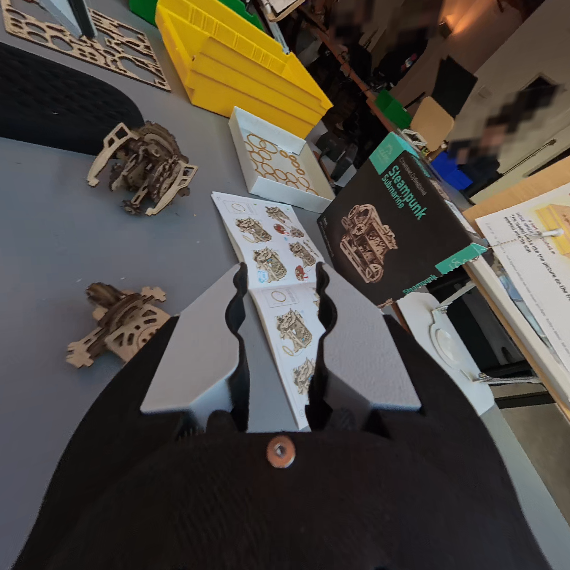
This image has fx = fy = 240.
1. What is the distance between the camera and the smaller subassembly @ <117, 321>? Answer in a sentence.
The smaller subassembly @ <117, 321> appears at a camera distance of 15.8 centimeters.
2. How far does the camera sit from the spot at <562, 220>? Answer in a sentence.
The picture puts the spot at <562, 220> at a depth of 30.1 centimeters.
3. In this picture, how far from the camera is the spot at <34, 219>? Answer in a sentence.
The z-distance from the camera to the spot at <34, 219> is 19.7 centimeters.
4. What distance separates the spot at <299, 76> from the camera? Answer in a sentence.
Looking through the camera, the spot at <299, 76> is about 56.7 centimeters away.
